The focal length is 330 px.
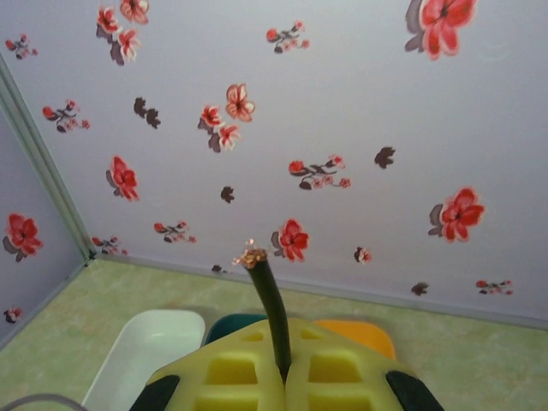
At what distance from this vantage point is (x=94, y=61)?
2.096 ft

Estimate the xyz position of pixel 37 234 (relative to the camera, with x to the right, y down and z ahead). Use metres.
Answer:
(-0.594, 0.070, 0.820)

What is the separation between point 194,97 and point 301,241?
0.369 metres

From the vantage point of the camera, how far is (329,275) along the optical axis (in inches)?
30.36

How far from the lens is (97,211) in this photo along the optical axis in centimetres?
87.1

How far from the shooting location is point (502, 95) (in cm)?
48.6

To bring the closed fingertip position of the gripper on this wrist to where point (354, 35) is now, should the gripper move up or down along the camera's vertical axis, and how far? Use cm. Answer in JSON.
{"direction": "up", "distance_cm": 29.3}

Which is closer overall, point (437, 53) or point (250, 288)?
point (437, 53)

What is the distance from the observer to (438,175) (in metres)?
0.577

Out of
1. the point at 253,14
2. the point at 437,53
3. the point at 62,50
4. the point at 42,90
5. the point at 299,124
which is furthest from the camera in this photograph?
the point at 42,90

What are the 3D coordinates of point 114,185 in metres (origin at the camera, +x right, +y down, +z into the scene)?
(-0.393, -0.050, 0.805)

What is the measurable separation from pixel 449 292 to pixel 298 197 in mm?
382

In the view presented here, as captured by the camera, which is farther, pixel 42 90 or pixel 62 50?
pixel 42 90

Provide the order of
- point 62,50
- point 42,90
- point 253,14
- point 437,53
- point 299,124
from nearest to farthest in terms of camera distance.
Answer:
1. point 437,53
2. point 253,14
3. point 299,124
4. point 62,50
5. point 42,90

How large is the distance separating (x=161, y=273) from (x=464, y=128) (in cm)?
73.7

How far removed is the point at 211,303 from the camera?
0.757 m

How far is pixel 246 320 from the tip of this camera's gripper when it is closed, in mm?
584

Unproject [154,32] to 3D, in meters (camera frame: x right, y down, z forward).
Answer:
(-0.213, -0.303, 0.578)

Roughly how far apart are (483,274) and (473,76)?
0.390 metres

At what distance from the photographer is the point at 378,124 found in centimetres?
55.9

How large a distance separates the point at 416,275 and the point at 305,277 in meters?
0.247

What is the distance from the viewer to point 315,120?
0.584m

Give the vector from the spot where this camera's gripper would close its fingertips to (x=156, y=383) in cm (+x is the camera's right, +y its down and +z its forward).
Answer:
(-2.4, -0.4, -3.1)

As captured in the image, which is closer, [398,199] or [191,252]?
[398,199]

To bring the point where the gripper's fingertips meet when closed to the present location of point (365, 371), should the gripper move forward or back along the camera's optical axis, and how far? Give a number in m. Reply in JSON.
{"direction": "back", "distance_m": 0.029}

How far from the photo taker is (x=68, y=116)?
0.728 metres

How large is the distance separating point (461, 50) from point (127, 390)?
2.562 feet
